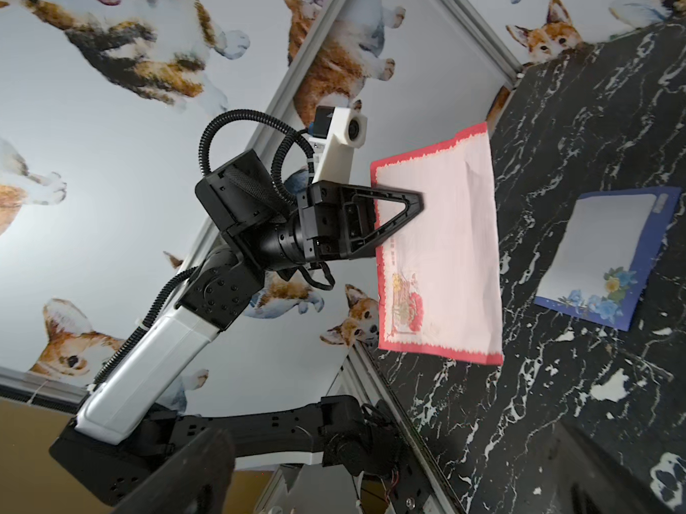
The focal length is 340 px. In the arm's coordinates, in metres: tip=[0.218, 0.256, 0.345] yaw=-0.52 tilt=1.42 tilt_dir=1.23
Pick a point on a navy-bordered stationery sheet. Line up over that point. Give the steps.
Navy-bordered stationery sheet: pixel (593, 282)
Going straight down, the gripper lands: below the picture
Error right in the picture ≈ 0.002 m
Error up in the picture ≈ 0.259 m
Picture right, in the arm's axes = (cos(yaw), sin(yaw)) = (cos(-0.52), sin(-0.52)) = (0.868, -0.497)
Picture up, in the arm's axes = (-sin(yaw), cos(yaw)) = (0.497, 0.868)
Move = error right × picture right + error up × picture up = 0.002 × (0.868, -0.497) + 0.259 × (0.497, 0.868) = (0.130, 0.224) m
Goal = tip + move = (0.218, 0.256) + (0.130, 0.224) = (0.348, 0.480) m
Distance to move = √(0.130² + 0.224²) = 0.259 m
Lined up before moving (within 0.02 m)? 0.259 ≥ 0.02, so no
